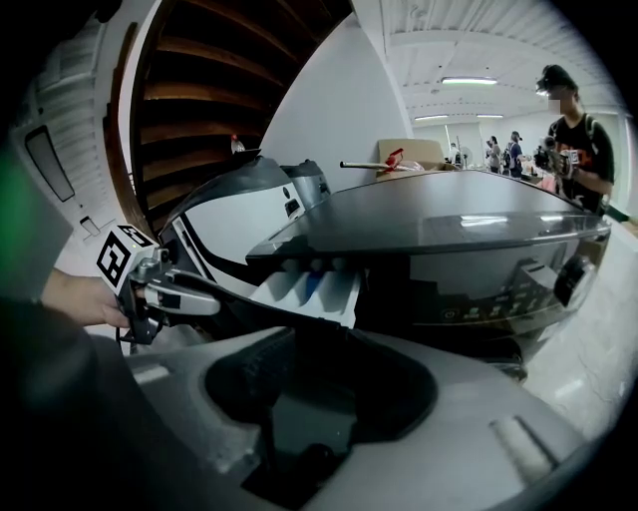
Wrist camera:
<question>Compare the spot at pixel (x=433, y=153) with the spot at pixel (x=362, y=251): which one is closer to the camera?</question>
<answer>the spot at pixel (x=362, y=251)</answer>
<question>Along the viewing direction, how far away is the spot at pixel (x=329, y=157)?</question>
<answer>1.368 m</answer>
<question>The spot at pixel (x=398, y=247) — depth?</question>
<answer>0.127 m</answer>
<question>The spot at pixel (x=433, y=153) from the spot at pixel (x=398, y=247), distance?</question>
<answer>1.501 m</answer>
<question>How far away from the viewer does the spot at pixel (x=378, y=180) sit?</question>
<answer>0.732 m</answer>
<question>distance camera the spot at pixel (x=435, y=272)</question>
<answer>0.115 m</answer>
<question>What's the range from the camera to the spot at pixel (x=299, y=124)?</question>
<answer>1.229 m</answer>
